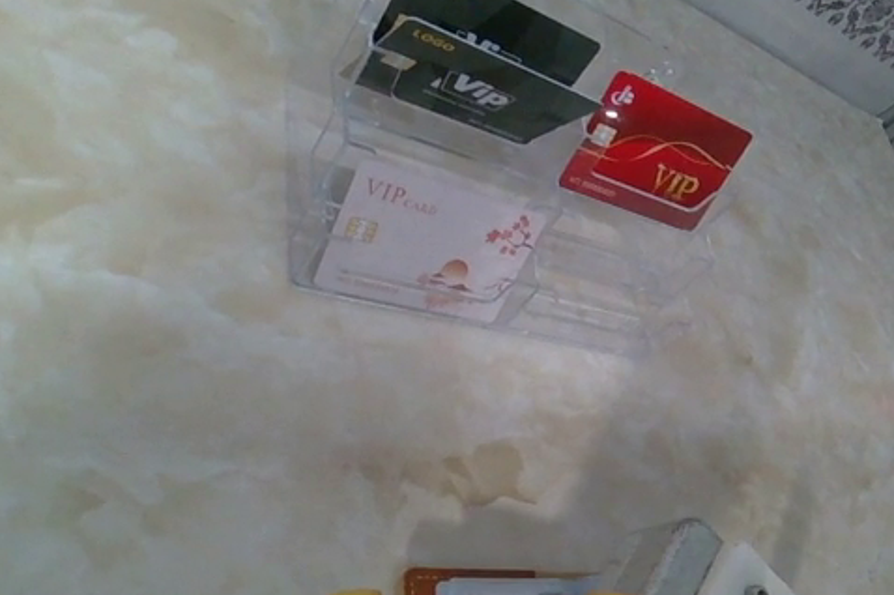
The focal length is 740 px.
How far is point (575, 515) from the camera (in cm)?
31.6
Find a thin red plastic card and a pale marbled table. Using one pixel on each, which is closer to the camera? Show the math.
Thin red plastic card: at (655, 152), depth ~ 33.3 cm
Pale marbled table: at (116, 373), depth ~ 23.1 cm
Depths: 23.1 < 33.3
Closer to the camera: pale marbled table
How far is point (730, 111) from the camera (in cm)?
57.9
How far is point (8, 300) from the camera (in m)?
0.22
